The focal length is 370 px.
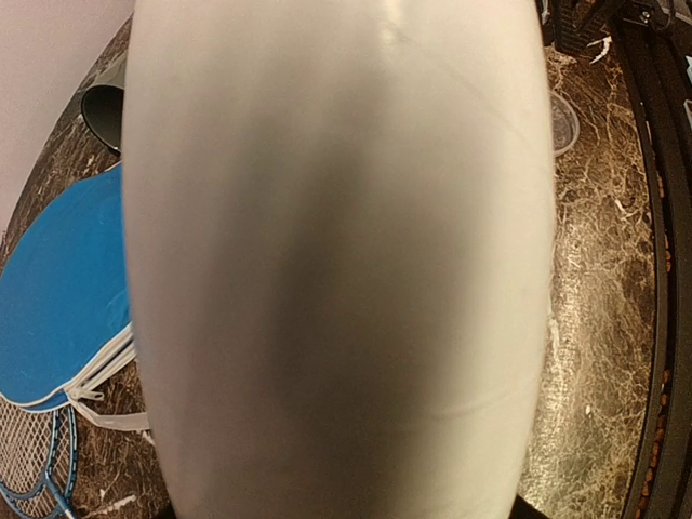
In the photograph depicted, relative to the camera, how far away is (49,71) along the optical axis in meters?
0.411

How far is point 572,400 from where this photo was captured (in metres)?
0.170

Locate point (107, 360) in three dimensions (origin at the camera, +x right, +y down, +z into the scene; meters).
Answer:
(-0.166, 0.072, 0.228)

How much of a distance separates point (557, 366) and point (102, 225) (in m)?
0.335

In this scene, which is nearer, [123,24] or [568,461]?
[568,461]

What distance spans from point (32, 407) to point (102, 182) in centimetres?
21.3

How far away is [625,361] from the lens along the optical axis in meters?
0.166

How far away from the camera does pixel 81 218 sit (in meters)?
0.270

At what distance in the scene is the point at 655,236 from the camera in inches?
7.14

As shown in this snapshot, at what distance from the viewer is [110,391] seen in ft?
0.811

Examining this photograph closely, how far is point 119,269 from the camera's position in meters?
0.241

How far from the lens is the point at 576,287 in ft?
0.620

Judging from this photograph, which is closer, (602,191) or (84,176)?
(602,191)

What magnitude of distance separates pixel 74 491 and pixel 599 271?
0.441 m

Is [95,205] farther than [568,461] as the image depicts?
Yes

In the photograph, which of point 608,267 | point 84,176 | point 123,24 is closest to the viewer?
point 608,267

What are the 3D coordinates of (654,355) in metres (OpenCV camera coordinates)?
(0.191, 0.057, 0.161)

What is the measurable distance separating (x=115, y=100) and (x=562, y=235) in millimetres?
371

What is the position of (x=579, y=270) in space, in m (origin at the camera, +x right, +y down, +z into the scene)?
(0.146, 0.006, 0.191)

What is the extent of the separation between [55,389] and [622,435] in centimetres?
38.9

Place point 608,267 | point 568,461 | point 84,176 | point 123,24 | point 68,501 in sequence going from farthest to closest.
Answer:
point 123,24, point 84,176, point 68,501, point 608,267, point 568,461

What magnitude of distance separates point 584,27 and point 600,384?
209 millimetres

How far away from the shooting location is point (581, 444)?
15.9 cm
